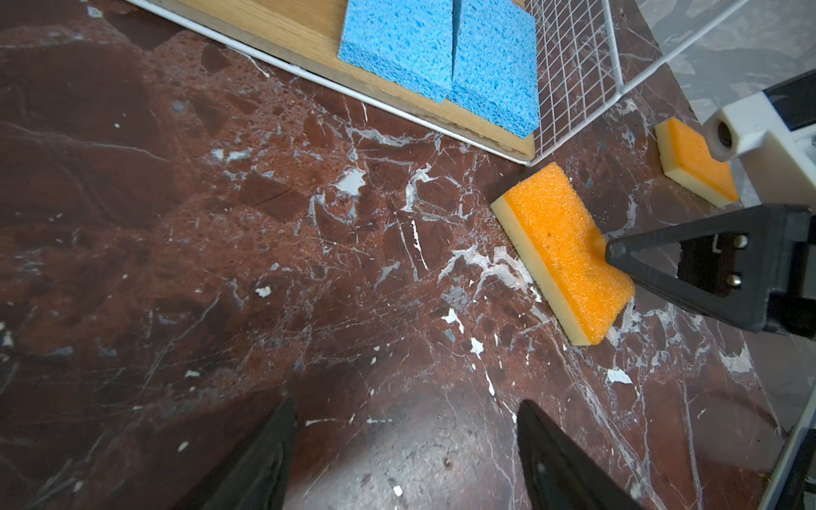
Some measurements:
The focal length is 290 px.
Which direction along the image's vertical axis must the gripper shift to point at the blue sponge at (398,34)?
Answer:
up
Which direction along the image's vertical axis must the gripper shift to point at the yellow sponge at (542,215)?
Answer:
up
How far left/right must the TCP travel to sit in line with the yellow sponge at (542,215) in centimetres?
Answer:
right by 10.2
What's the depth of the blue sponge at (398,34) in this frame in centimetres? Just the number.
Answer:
18.9
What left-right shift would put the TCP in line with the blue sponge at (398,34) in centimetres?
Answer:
left by 0.3
